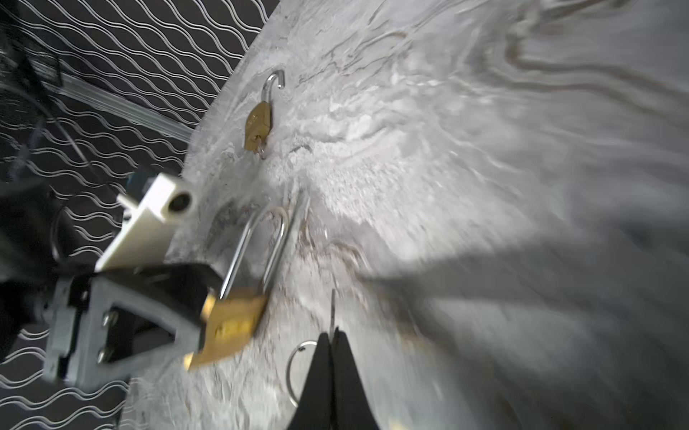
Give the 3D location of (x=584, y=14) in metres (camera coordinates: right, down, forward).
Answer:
(0.095, -0.069, 0.091)

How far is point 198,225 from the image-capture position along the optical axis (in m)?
0.43

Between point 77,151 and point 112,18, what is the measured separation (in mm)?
333

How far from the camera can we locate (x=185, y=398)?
0.29 meters

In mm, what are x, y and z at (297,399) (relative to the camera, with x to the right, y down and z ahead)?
(-22, 115, 154)

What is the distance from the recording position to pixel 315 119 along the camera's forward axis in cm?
21.9

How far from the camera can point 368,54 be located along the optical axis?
18.4 centimetres

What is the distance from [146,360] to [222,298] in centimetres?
5.3

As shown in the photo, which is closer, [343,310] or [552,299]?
[552,299]

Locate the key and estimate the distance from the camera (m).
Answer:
(332,307), 0.151 m

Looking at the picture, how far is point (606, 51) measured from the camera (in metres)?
0.08

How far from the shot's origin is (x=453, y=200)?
0.364 ft

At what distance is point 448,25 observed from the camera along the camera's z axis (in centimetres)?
13.6

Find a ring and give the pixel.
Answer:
[293, 372]

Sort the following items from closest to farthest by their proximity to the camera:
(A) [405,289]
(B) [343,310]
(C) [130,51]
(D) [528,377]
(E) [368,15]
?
(D) [528,377], (A) [405,289], (B) [343,310], (E) [368,15], (C) [130,51]

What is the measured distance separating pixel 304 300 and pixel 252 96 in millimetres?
320

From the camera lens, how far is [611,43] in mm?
84

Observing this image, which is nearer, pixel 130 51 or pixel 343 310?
pixel 343 310

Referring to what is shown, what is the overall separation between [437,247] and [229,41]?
586 millimetres
